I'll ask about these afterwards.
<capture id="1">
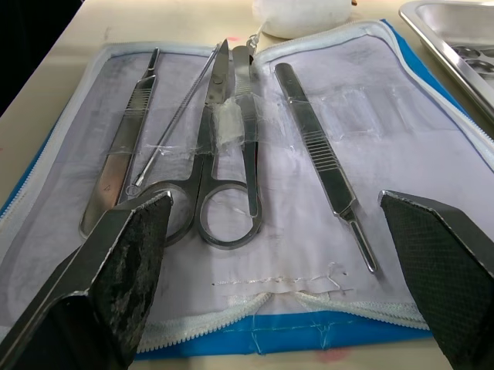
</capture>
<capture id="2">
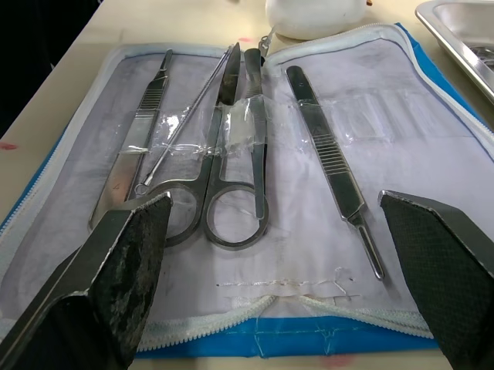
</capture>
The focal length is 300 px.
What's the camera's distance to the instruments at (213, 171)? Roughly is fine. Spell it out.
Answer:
one hundred six millimetres
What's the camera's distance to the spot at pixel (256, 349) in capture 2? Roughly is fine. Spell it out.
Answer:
seventy-one millimetres
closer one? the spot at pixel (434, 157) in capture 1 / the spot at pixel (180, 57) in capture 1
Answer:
the spot at pixel (434, 157) in capture 1
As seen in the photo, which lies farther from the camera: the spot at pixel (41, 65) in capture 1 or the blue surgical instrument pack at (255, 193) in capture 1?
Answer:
the spot at pixel (41, 65) in capture 1
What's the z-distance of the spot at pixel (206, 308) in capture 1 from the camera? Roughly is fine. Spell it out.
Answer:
seventy-six millimetres
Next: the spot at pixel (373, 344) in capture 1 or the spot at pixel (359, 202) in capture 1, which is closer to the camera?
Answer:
the spot at pixel (373, 344) in capture 1
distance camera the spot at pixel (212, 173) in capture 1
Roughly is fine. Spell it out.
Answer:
one hundred six millimetres
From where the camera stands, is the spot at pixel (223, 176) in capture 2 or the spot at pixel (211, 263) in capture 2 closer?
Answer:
the spot at pixel (211, 263) in capture 2
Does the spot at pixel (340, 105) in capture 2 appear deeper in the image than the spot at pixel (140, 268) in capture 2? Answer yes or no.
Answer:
yes
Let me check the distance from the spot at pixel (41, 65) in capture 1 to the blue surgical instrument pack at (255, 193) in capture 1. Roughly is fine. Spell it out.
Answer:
one hundred fifty-one millimetres
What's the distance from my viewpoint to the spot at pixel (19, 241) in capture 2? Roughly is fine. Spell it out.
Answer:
eighty-eight millimetres
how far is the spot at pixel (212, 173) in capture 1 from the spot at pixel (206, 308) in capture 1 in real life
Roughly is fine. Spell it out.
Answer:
forty-six millimetres
